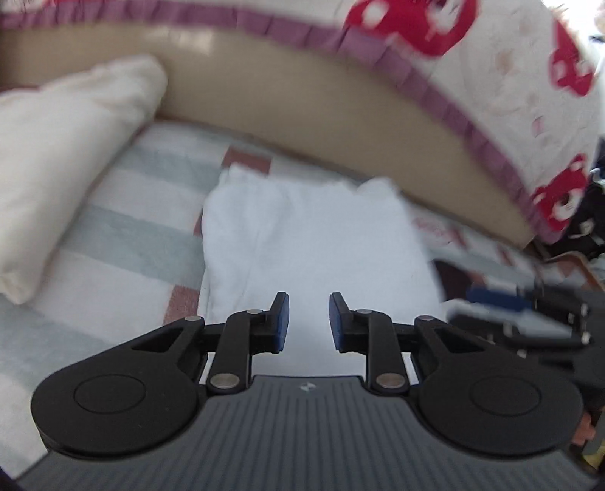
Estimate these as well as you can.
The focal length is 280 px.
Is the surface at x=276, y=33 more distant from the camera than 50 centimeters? No
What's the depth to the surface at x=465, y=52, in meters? 0.321 meters
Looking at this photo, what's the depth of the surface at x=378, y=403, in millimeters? 53 millimeters
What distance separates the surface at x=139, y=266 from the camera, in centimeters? 20.5 centimeters
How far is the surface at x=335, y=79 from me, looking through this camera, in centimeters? 38.3 centimeters
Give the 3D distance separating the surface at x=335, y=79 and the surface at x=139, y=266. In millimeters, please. 367 millimeters
